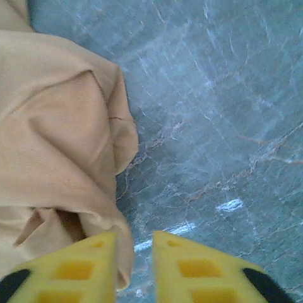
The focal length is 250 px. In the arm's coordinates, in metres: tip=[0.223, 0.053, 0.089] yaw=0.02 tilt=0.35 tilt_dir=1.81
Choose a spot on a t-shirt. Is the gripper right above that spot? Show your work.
T-shirt: at (37, 145)
Spot straight below the gripper: (143, 186)
Offset right in the picture ~ -0.055 m
Offset up in the picture ~ 0.032 m
Picture right, in the arm's axes = (cos(yaw), sin(yaw)) = (cos(0.02), sin(0.02)) = (1.000, 0.020)
Picture up, in the arm's axes = (-sin(yaw), cos(yaw)) = (-0.020, 1.000)
Move = offset right * picture right + offset up * picture up = -0.055 * (1.000, 0.020) + 0.032 * (-0.020, 1.000) = (-0.056, 0.031) m
New position = tip + move = (0.223, 0.053) + (-0.056, 0.031) = (0.167, 0.084) m
Length of the move = sqrt((-0.056)**2 + 0.031**2) = 0.064 m
Lined up (within 0.02 m)? 0.064 >= 0.02, so no
